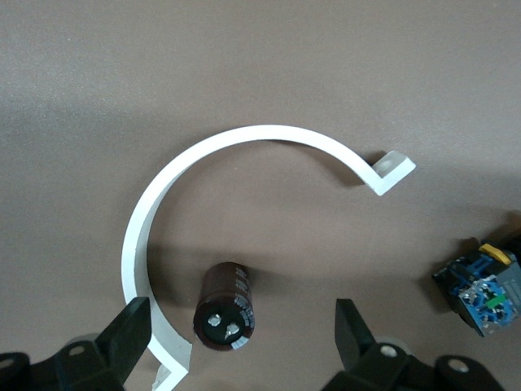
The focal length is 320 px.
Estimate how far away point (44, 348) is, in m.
0.196
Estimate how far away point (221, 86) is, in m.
0.176
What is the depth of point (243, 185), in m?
0.186
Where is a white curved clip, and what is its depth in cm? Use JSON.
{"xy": [168, 346], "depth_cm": 18.0}
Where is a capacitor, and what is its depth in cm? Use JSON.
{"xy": [223, 318], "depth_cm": 15.3}
